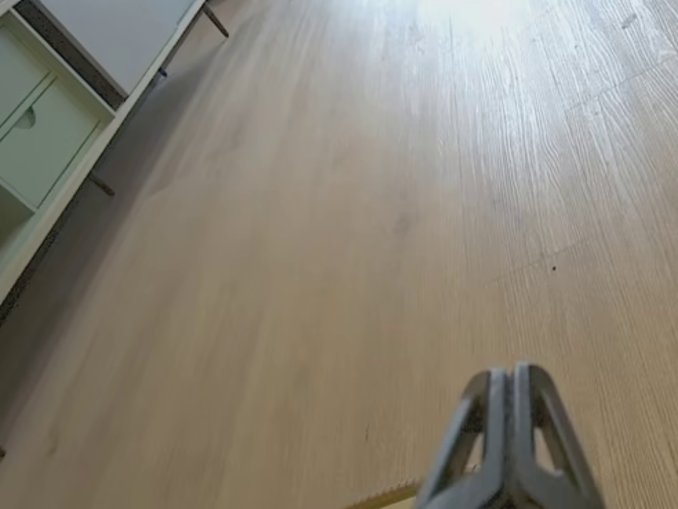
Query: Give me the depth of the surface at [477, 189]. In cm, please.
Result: Its depth is about 99.3 centimeters.
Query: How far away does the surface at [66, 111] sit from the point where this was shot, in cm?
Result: It's roughly 187.3 centimeters from the lens.
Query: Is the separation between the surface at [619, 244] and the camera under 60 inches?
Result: yes
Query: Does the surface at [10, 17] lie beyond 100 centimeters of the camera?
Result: yes
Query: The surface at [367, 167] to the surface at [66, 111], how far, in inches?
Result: Looks like 37.0 inches.
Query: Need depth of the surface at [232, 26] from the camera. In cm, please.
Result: The camera is 288.8 centimeters from the surface at [232, 26].
